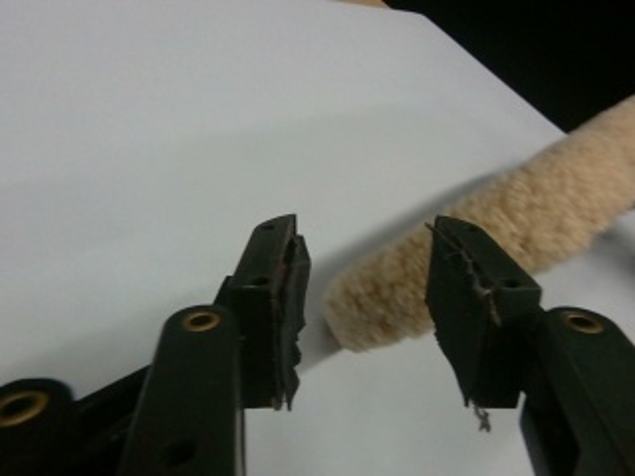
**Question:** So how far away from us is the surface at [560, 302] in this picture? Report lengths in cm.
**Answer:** 30.2 centimeters.

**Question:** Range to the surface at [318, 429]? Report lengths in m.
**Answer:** 0.172 meters.

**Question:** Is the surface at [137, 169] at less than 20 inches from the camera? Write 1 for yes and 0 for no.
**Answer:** 1

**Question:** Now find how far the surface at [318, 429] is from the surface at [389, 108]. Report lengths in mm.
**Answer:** 301 millimeters.

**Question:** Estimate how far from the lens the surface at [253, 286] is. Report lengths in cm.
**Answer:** 7.7 centimeters.

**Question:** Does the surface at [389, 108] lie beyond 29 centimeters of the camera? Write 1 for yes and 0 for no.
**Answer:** 1

